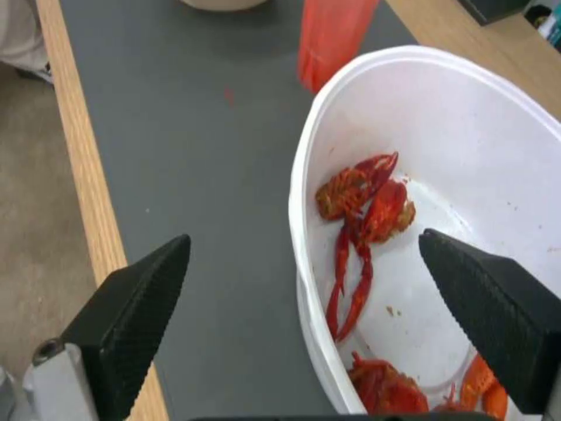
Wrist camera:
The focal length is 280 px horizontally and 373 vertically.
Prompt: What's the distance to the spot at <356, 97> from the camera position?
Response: 207 mm.

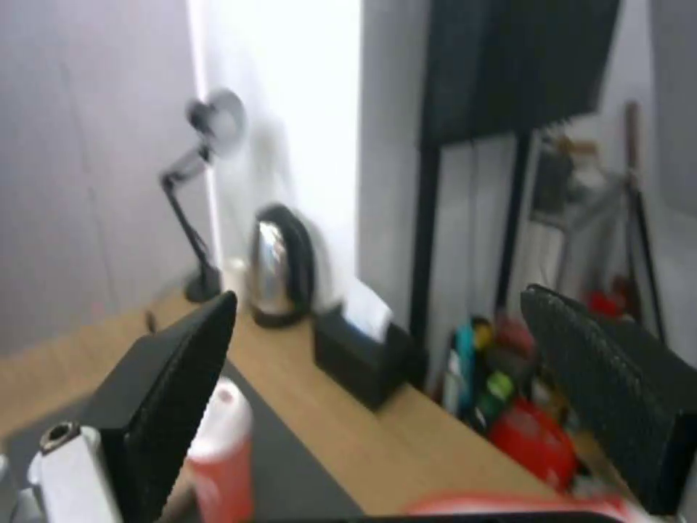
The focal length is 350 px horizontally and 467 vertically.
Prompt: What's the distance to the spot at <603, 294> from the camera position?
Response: 2196 mm.

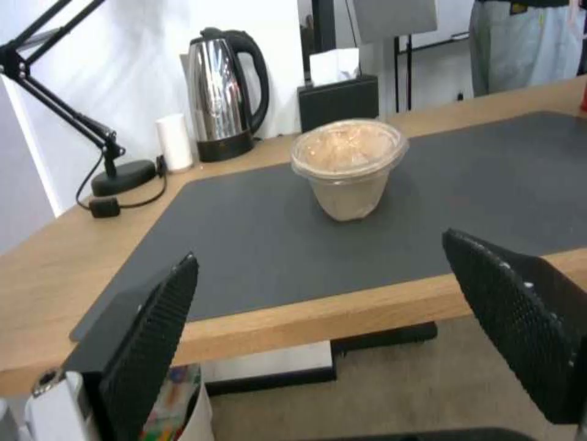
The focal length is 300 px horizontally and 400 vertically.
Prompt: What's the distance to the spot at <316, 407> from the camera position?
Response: 1171 mm.

